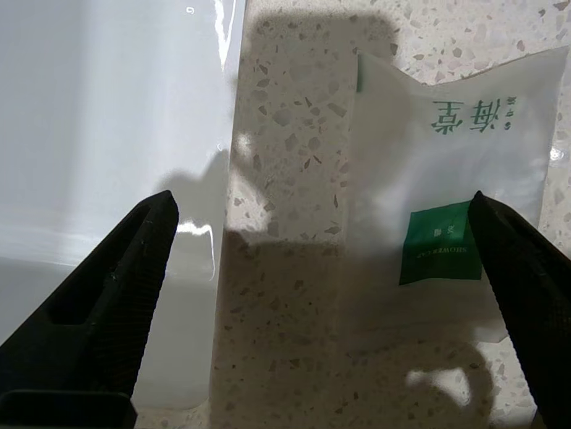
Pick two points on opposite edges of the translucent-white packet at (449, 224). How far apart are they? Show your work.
True span ≈ 8.8 cm
Opposite edges: (442, 339), (459, 80)
Span in pixels = √((459 - 442)² + (339 - 80)²) = 260 px
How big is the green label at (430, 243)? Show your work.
True span ≈ 2.2 cm
Opposite edges: (403, 245), (473, 240)
Span in pixels = √((473 - 403)² + (245 - 240)²) = 70 px
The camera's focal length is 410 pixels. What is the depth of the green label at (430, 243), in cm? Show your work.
Distance from the camera = focal length × true span / span in pixels = 410 × 2.2 / 70 = 12.9 cm
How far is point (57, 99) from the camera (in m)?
0.261
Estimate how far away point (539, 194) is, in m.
0.131
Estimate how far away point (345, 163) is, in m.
0.130
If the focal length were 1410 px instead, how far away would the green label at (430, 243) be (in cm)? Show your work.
Distance from the camera = focal length × true span / span in pixels = 1410 × 2.2 / 70 = 44.3 cm
